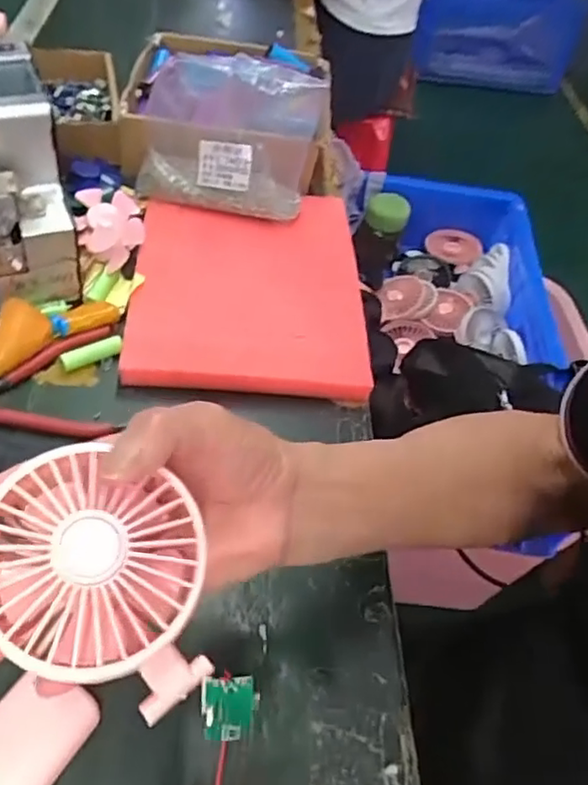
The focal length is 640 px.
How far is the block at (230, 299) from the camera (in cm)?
56.1
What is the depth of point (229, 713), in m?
0.268
